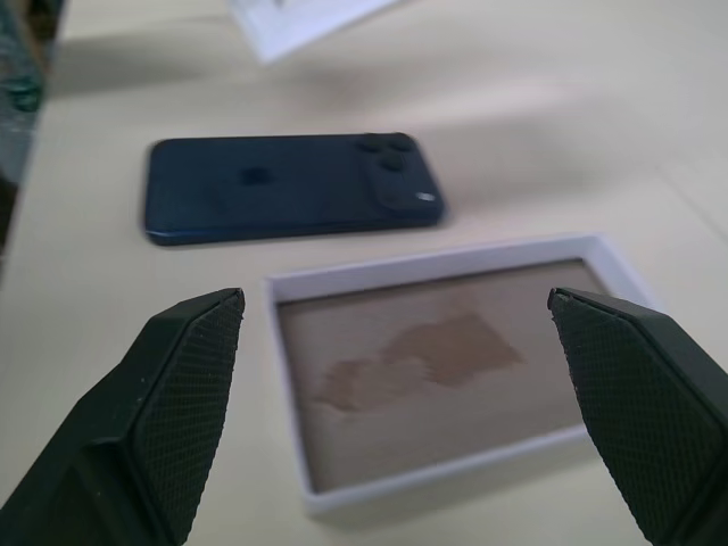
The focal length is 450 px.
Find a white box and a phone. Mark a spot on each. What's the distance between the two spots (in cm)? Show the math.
White box: at (618, 278), depth ≈ 22.2 cm
Phone: at (241, 188), depth ≈ 23.9 cm
Gap across the image ≈ 19.8 cm
Depth gap = 23.9 - 22.2 = 1.7 cm
Straight-line distance = √(gap across the image² + depth gap²) = √(19.8² + 1.7²) = 19.9 cm
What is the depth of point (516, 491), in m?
0.153
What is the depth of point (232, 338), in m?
0.093
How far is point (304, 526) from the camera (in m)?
0.142
